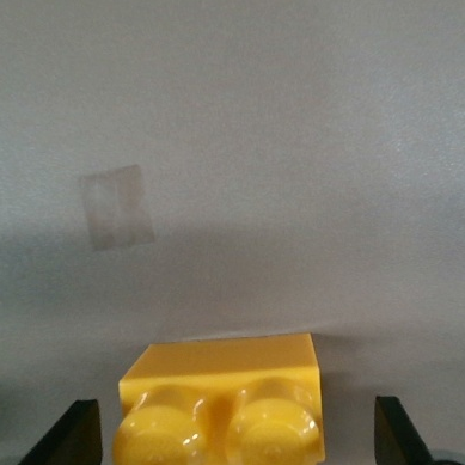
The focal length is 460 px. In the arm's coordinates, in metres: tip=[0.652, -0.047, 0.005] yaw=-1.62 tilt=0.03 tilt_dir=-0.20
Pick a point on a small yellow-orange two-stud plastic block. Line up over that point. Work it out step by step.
Small yellow-orange two-stud plastic block: pixel (230, 403)
Where the gripper would land: (240, 407)
Gap right in the picture ≈ -0.001 m
Gap up in the picture ≈ 0.012 m
Picture right, in the arm's axes = (cos(yaw), sin(yaw)) = (cos(-1.62), sin(-1.62)) = (-0.049, -0.999)
Picture up, in the arm's axes = (-sin(yaw), cos(yaw)) = (0.999, -0.049)
Move = gap right × picture right + gap up × picture up = -0.001 × (-0.049, -0.999) + 0.012 × (0.999, -0.049) = (0.012, 0.000) m
Goal = tip + move = (0.652, -0.047) + (0.012, 0.000) = (0.664, -0.047) m
Length of the move = √(0.012² + 0.000²) = 0.012 m
Lined up before the move (within 0.02 m)? 0.012 < 0.02, so yes
